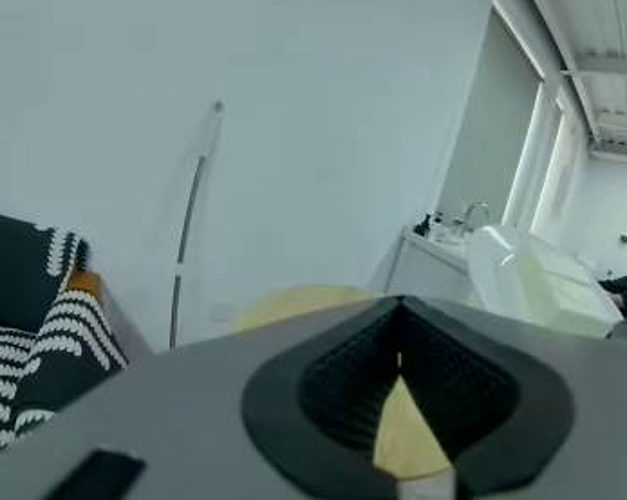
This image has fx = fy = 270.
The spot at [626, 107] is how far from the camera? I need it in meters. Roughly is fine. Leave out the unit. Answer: 2.0
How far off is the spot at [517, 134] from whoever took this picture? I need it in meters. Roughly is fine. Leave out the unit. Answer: 2.0
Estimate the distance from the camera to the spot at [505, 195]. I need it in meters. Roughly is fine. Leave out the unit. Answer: 2.3
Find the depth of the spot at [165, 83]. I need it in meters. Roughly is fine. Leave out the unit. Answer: 0.7
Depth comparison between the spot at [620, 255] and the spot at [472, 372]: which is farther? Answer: spot at [620, 255]
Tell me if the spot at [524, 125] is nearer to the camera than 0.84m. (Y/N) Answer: N.
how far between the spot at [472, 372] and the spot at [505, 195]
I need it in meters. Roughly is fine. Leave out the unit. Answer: 2.9
